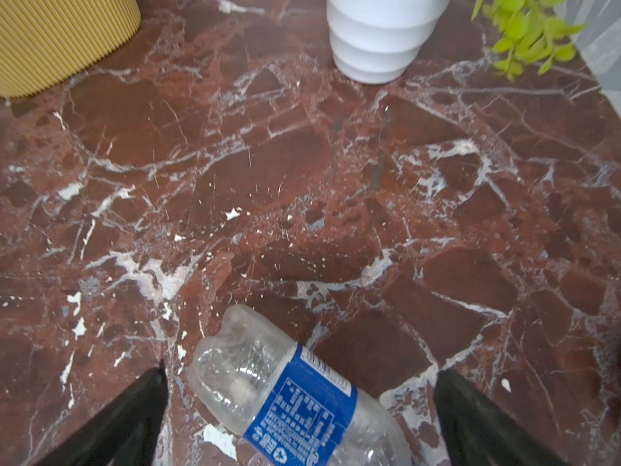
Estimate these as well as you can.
(1) Which is it for the white pot at x=384, y=15 to reach the blue-capped bottle at x=276, y=396: farther from the camera, or closer to it?
Solution: Closer.
(2) On screen, must the yellow ribbed bin at x=20, y=34 move down or up to reach the blue-capped bottle at x=276, y=396?
Solution: Down.
(3) In this photo, is the gripper on the left or the right side of the yellow ribbed bin at x=20, y=34?
Solution: Right.
